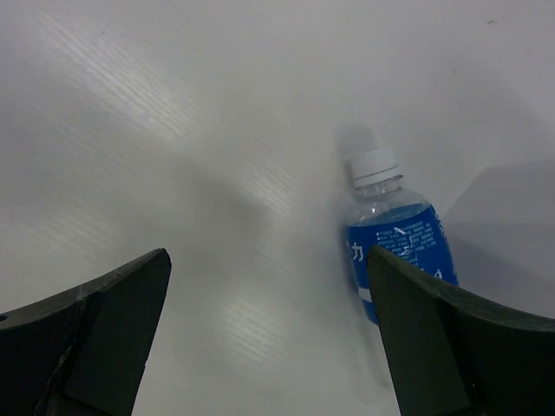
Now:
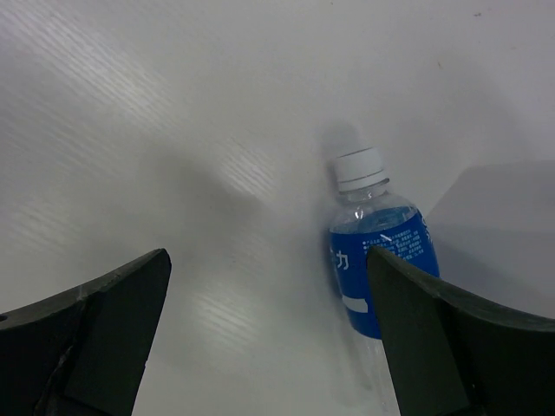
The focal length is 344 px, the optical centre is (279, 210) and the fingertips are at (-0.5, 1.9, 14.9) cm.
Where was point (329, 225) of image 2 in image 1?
[346, 221]
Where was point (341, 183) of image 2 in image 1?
[356, 179]
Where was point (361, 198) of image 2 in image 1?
[375, 193]
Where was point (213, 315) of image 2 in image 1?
[233, 317]
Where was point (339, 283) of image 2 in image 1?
[355, 276]
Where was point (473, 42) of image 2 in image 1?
[486, 48]
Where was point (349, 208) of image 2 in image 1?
[365, 204]
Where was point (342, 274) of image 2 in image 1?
[358, 266]
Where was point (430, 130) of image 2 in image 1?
[445, 132]
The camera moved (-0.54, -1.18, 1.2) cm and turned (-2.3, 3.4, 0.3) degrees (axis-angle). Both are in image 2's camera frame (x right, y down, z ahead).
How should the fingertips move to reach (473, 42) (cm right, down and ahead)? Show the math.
Same point in image 1: (486, 48)
Lens distortion: small, but the parallax is too slight for a reliable depth
Estimated depth ≈ 25.6 cm
Right of the camera ≈ 14.6 cm
Down from the camera ≈ -12.7 cm
Offset = (right, down, depth) - fingertips = (14.6, -12.7, 25.6) - (-0.5, 1.9, 14.9) = (15.1, -14.6, 10.7) cm
If I closed now, would that point be between the fingertips? no
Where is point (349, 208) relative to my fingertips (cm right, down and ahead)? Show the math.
Same point in image 1: (365, 204)
Lens distortion: small
Without the rotation = (365, 204) rotated by (2.3, -3.4, -0.3) degrees = (344, 190)
Disparity in y = 190 - 208 = -18 px
Pixels from centre = 190 - 210 = -20 px
Depth = (focal length * move down - pixels from centre * move ahead) / disparity = (344 * (-1.18) - (-20) * 1.2) / (-18) = (-405.92 - (-24)) / (-18) = -381.92 / (-18) = 21.2 cm
Right of the camera = (x - centre x) * depth / focal length = (349 - 279) * 21.2 / 344 = 4.3 cm
Down from the camera = (y - centre y) * depth / focal length = (208 - 210) * 21.2 / 344 = -0.1 cm
Offset = (right, down, depth) - fingertips = (4.3, -0.1, 21.2) - (-0.5, 1.9, 14.9) = (4.8, -2.0, 6.3) cm
If I closed now, would that point be between the fingertips? no
